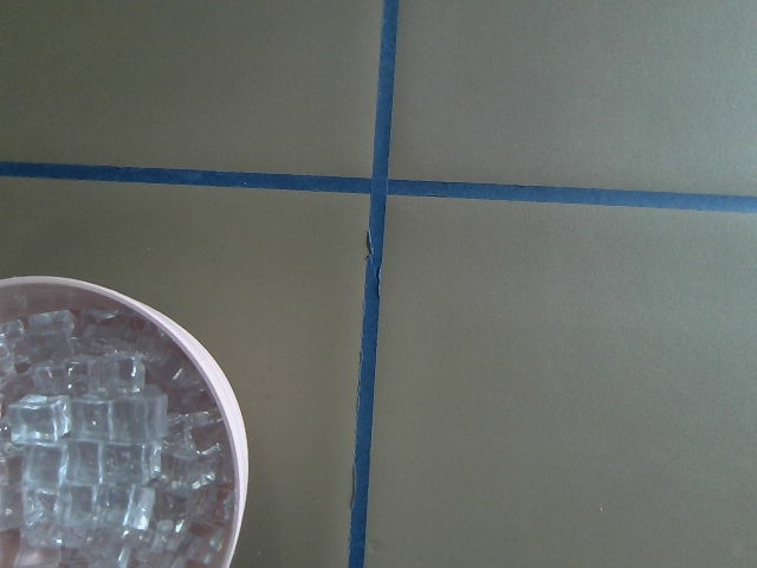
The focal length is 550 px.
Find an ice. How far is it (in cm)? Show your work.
Pixel: (40, 419)
Opposite edges: (10, 418), (69, 418)
Size in pixels = 69 - 10 = 59 px
Physical size ≈ 3.2 cm
Distance from the camera = focal length · physical size / size in pixels = 550 · 3.2 / 59 = 29.8 cm
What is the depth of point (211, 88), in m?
0.36
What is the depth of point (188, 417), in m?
0.30
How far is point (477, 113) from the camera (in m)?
0.35
